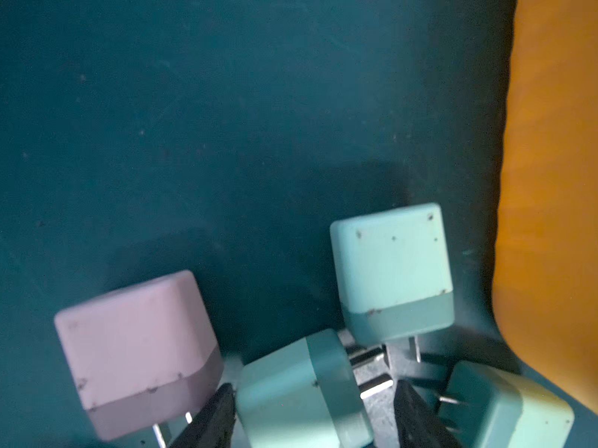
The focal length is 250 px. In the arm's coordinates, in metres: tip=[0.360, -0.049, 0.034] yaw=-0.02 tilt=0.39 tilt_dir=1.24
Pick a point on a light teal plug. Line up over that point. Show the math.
Light teal plug: pixel (387, 246)
Spot straight below the gripper: (315, 379)
Offset right in the image ≈ 0.026 m
Offset up in the image ≈ 0.048 m
Image right, in the arm's axes = (cos(yaw), sin(yaw)) = (cos(-0.02), sin(-0.02)) = (1.000, -0.020)
Image up, in the arm's axes = (-sin(yaw), cos(yaw)) = (0.020, 1.000)
Move = offset right × image right + offset up × image up = 0.026 × (1.000, -0.020) + 0.048 × (0.020, 1.000) = (0.027, 0.047) m
Goal = tip + move = (0.360, -0.049) + (0.027, 0.047) = (0.387, -0.002) m
Distance to move = √(0.027² + 0.047²) = 0.054 m
Lined up already (within 0.02 m)? 0.054 ≥ 0.02, so no
